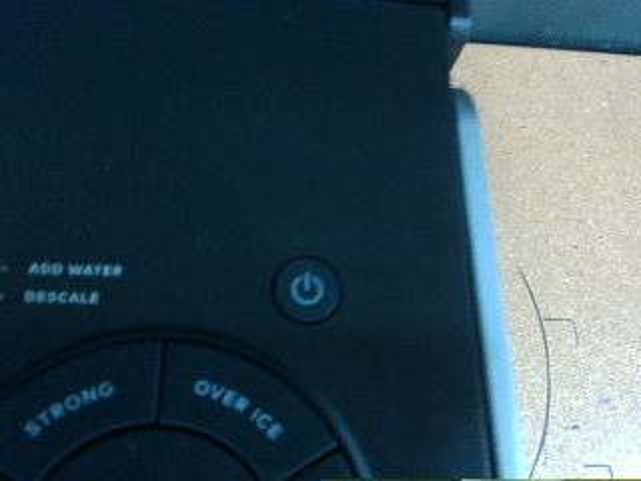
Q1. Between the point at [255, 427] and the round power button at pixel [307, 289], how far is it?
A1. 1.0 inches

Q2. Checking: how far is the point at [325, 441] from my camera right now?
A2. 3.9 inches

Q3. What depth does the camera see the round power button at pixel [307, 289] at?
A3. 4.2 inches

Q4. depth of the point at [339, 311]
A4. 4.2 inches

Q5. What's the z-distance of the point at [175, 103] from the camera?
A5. 4.6 inches

